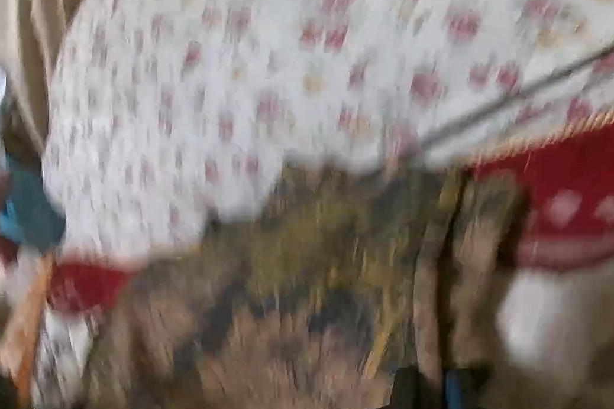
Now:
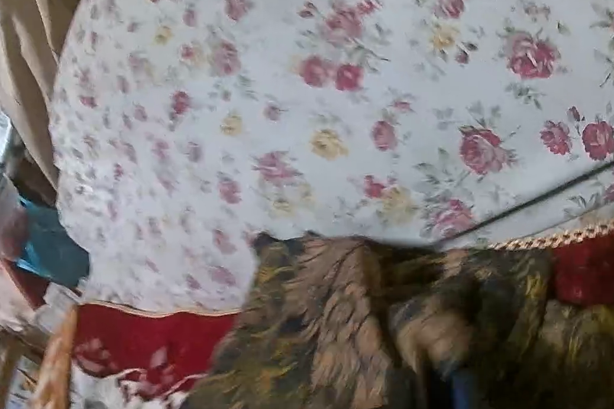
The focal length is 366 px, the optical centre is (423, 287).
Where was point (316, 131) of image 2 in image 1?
[305, 77]
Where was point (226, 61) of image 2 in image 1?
[239, 24]
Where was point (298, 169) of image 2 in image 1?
[287, 107]
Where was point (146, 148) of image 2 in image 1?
[151, 97]
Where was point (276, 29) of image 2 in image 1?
[284, 2]
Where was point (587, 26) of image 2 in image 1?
[505, 4]
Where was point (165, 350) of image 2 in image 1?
hidden
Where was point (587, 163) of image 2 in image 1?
[501, 94]
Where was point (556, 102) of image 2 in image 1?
[479, 54]
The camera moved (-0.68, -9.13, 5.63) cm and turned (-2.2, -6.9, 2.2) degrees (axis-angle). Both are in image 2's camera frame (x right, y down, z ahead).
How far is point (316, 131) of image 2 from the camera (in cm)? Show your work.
Same point in image 1: (305, 77)
Lens distortion: too large to triangulate
Estimated depth ≈ 22.7 cm
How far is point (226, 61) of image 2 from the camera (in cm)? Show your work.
Same point in image 1: (239, 24)
Lens distortion: too large to triangulate
Estimated depth ≈ 22.6 cm
